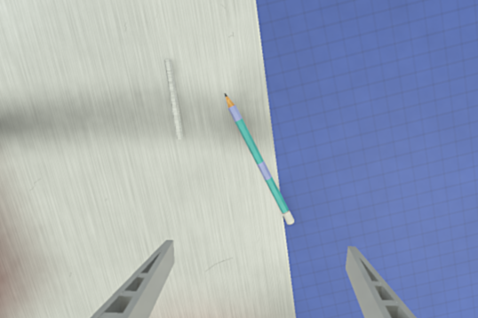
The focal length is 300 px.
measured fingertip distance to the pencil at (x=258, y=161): 5.5in
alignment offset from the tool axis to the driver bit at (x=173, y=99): 3.0in left and 2.2in up
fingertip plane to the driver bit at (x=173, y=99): 5.6in
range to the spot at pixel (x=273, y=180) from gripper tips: 5.6in
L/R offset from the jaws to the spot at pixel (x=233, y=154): 1.1in left
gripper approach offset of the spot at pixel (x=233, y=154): 5.8in
